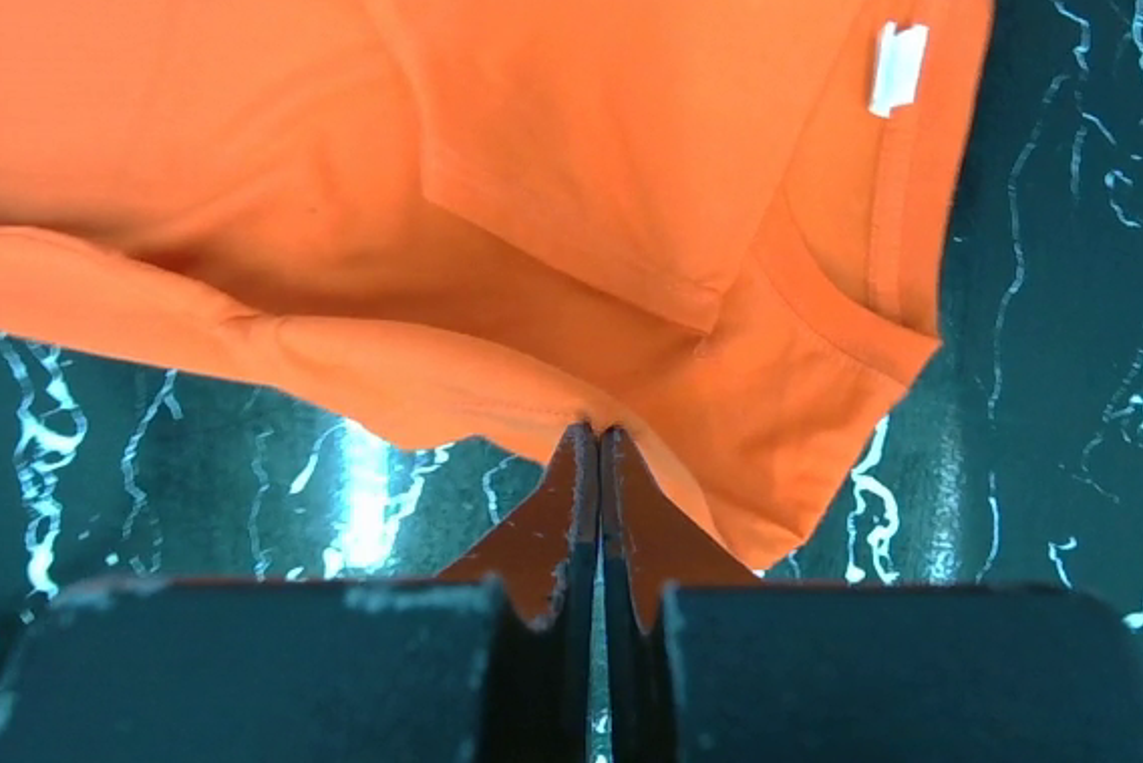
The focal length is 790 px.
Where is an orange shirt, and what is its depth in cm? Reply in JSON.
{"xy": [445, 145], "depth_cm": 29.0}
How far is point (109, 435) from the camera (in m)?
0.32
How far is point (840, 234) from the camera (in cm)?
29.8
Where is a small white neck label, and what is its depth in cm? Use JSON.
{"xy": [902, 49], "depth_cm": 27.8}
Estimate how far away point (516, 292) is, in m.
0.31
